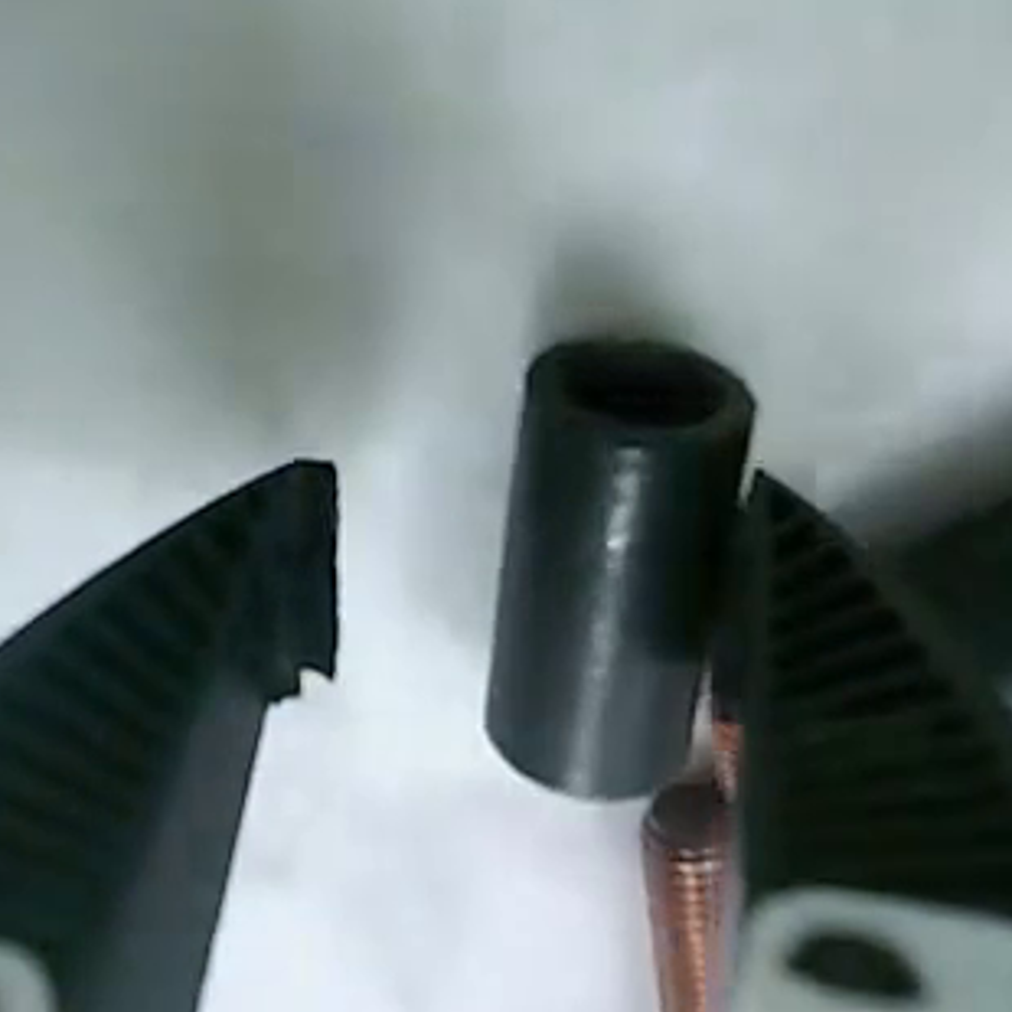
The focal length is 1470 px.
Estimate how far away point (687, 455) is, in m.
0.107
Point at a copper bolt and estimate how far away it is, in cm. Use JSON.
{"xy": [690, 912], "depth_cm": 13.6}
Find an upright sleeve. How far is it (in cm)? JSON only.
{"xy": [625, 569], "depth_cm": 11.1}
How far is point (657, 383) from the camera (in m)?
0.119
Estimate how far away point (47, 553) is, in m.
0.129
